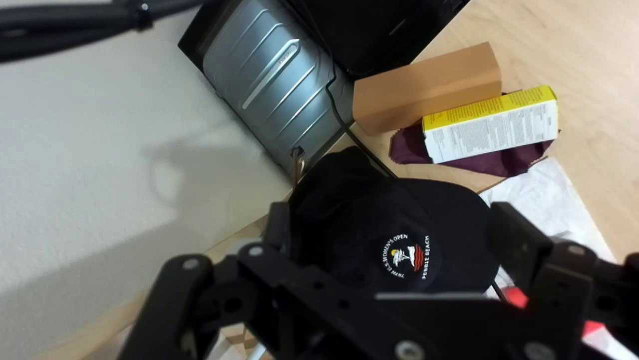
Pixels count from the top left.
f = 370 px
Query: Edge to edge, how wide is the cap near (394, 223)?
Result: around 14.5 centimetres
Query: Before I go further, how long is the cap near (394, 223)?
Result: around 26.1 centimetres
Query: Camera distance of the cap near (394, 223)?
Result: around 41.3 centimetres
